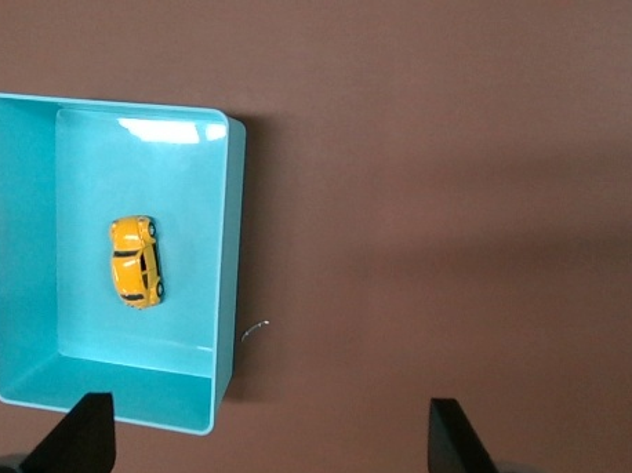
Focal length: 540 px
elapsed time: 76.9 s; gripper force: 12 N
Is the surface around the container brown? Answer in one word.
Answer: Yes
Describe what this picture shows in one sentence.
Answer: A yellow toy car sits inside a light blue plastic bin on a brown surface, with two dark gripper fingers visible at the bottom edge.
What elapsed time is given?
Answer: 76.9 s
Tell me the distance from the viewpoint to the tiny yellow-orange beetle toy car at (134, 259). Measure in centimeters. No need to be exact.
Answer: Approximately 58 centimetres.
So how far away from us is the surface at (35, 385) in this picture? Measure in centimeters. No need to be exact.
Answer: About 59 centimetres.
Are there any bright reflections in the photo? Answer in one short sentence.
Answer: Yes, bright glare shows on the inside of the bin near its top.
